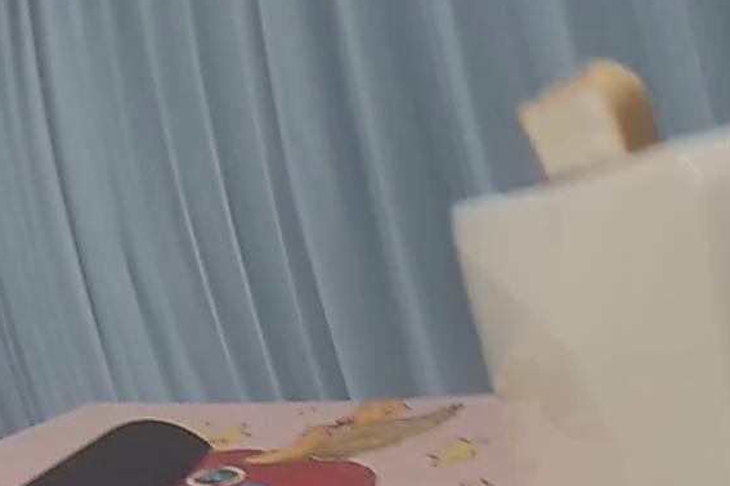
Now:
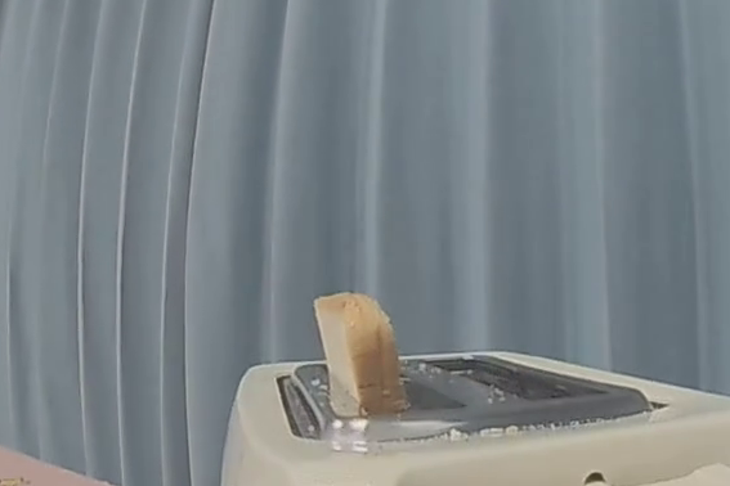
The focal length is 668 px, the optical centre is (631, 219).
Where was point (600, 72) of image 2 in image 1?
out of view
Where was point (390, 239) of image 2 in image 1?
[488, 118]
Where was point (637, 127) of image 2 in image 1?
out of view
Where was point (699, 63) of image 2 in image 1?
out of view
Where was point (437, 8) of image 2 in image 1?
out of view
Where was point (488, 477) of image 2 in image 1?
out of view
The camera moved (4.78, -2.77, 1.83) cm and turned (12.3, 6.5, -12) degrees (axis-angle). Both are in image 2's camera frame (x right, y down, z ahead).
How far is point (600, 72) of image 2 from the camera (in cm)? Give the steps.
In image 1: out of view, so can't triangulate
Depth by eye ≈ 93.4 cm
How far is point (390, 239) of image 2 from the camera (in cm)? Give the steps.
In image 1: (488, 118)
Lens distortion: too large to triangulate
Depth by eye ≈ 101.9 cm
